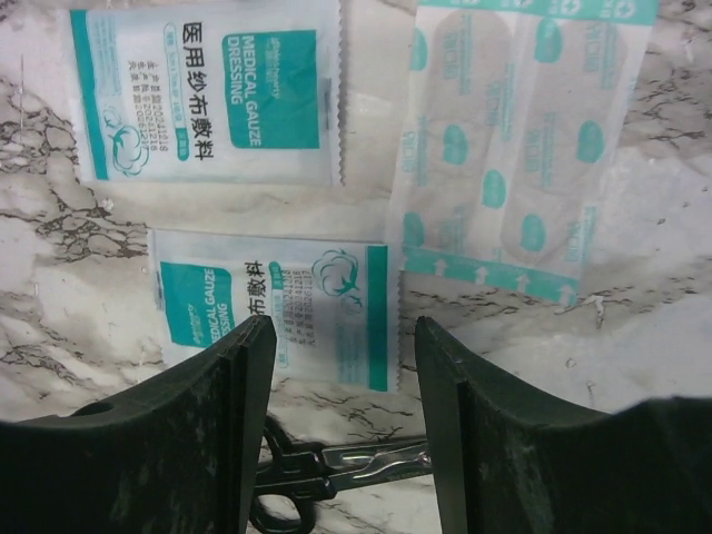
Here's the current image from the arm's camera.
Operator: How far back from the lens is the surface at 69,58?
A. 0.082 m
B. 0.158 m
Robot: B. 0.158 m
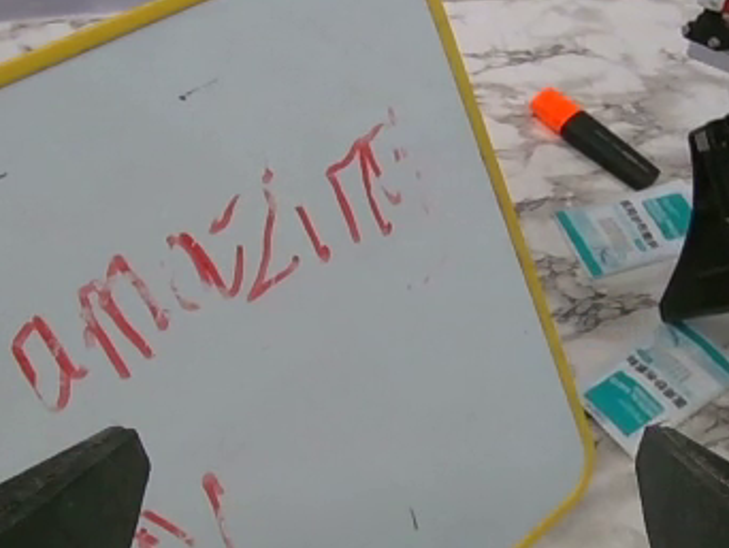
Operator: How far back from the lens is the surface at 314,158?
A. 0.218 m
B. 0.109 m
C. 0.310 m
D. 0.154 m
Robot: C. 0.310 m
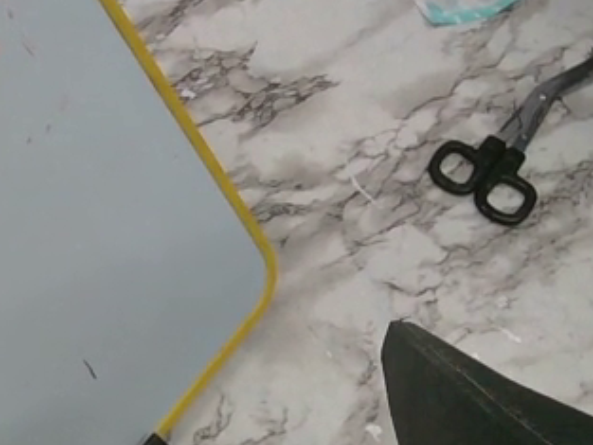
Operator: How far back from the lens is the surface at 89,358?
A. 1.432 m
B. 0.654 m
C. 0.298 m
D. 0.136 m
Robot: C. 0.298 m
